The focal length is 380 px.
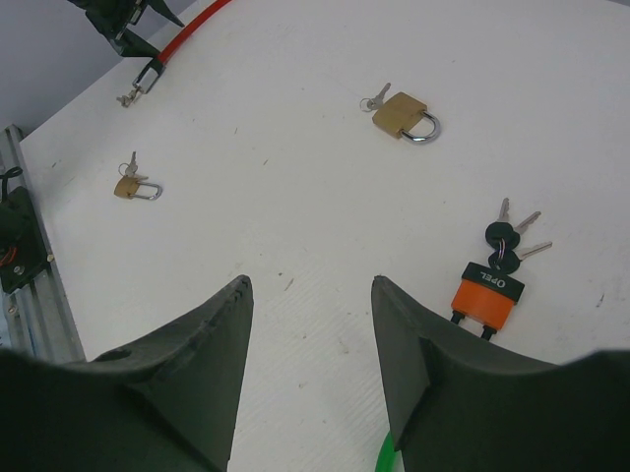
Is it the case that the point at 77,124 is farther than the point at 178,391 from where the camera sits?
Yes

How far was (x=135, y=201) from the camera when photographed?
521 mm

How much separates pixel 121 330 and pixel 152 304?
0.149 ft

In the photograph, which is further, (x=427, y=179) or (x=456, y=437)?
(x=427, y=179)

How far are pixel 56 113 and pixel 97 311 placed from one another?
0.460 metres

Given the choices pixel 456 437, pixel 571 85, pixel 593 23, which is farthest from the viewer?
pixel 593 23

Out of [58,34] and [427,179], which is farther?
[58,34]

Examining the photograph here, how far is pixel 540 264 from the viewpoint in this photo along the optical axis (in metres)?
0.320

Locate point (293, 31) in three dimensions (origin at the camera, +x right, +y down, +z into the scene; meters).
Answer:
(-0.034, -0.313, 0.576)

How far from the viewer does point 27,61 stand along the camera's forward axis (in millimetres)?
697

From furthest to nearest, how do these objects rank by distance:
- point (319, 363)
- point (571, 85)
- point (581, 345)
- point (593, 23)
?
1. point (593, 23)
2. point (571, 85)
3. point (319, 363)
4. point (581, 345)

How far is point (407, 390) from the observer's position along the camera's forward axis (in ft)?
0.307

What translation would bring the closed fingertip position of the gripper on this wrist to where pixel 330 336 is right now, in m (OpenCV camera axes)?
(0.014, 0.072, 0.201)

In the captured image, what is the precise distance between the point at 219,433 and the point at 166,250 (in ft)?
1.313

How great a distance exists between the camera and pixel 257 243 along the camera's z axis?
42.3cm

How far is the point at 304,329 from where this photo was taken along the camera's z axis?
36.2cm

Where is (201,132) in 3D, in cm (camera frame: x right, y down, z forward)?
(-16.3, -15.1, 54.0)

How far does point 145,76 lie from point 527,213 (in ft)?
2.001

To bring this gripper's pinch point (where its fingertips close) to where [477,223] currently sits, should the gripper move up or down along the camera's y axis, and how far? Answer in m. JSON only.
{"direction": "up", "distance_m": 0.032}

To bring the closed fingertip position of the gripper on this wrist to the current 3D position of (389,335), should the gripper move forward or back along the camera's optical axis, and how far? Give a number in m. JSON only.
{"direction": "back", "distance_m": 0.034}

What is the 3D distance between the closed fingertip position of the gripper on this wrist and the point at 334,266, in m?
0.232

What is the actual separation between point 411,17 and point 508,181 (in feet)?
0.943

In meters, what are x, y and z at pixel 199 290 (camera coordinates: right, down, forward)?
(-0.129, 0.057, 0.420)

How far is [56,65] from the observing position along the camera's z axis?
2.377 ft

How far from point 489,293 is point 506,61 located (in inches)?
11.12

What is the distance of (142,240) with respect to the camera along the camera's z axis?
48.3 cm

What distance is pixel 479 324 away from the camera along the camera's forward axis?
1.020ft
